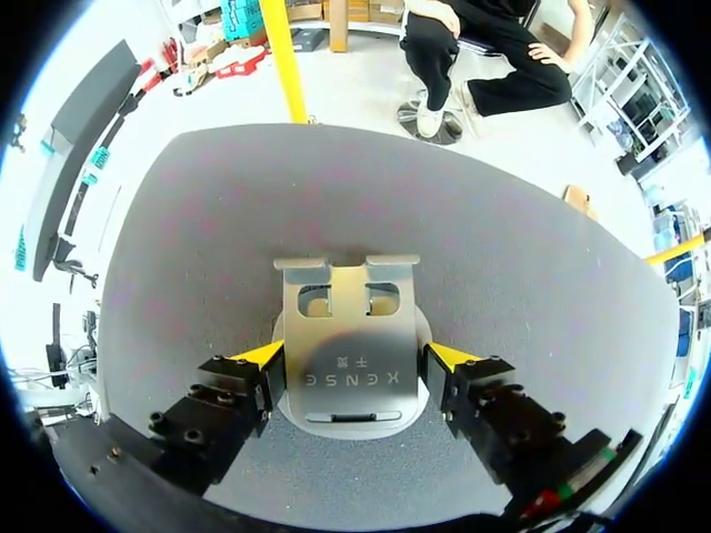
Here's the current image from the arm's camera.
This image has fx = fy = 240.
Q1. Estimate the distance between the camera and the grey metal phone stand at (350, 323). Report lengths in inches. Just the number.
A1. 3.8

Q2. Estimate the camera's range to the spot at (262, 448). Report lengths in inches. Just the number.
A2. 3.7

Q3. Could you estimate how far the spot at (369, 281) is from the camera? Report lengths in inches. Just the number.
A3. 4.0

